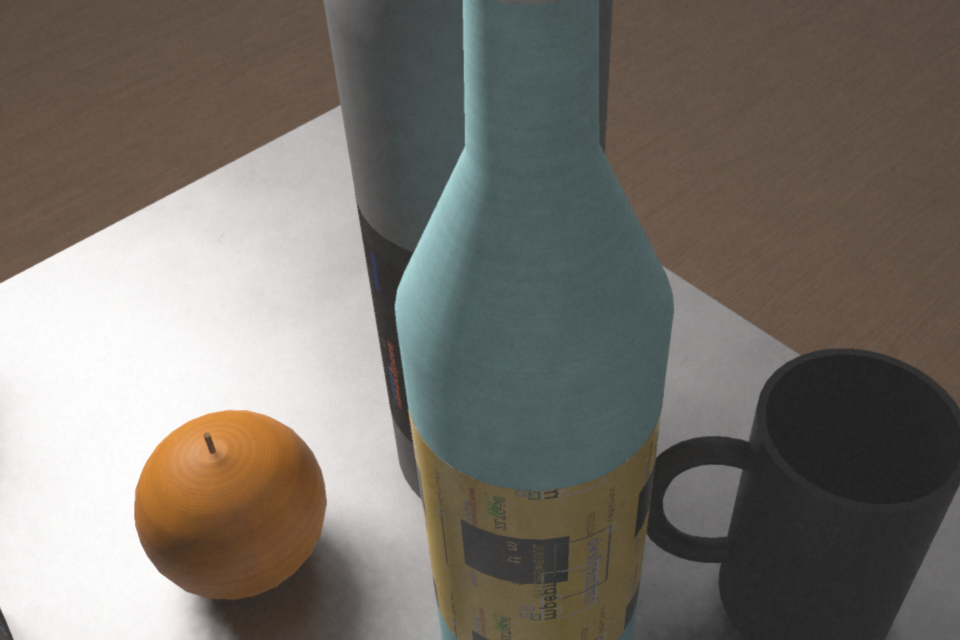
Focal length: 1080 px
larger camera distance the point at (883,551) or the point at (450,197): the point at (883,551)
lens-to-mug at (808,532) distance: 13.9 inches
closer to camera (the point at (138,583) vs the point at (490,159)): the point at (490,159)
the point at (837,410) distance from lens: 15.8 inches
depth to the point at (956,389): 54.9 inches
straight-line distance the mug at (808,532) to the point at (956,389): 45.6 inches
